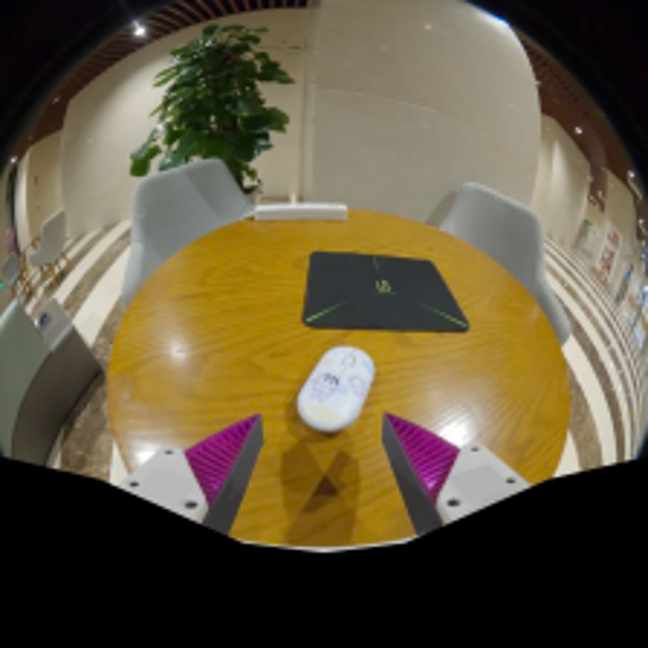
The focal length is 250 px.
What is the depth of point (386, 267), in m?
0.447
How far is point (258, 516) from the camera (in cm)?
16.2
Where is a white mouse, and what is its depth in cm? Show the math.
Position in the image: (337, 391)
Edges: (311, 376), (363, 402)
Apparent size = sqrt((363 - 311)**2 + (402 - 376)**2) = 58 px
True size ~ 5.7 cm
Distance = focal length * true size / apparent size = 250 * 5.7 / 58 = 24.6 cm
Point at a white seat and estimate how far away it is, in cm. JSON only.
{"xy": [175, 206], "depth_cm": 90.0}
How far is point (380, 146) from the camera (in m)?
0.875
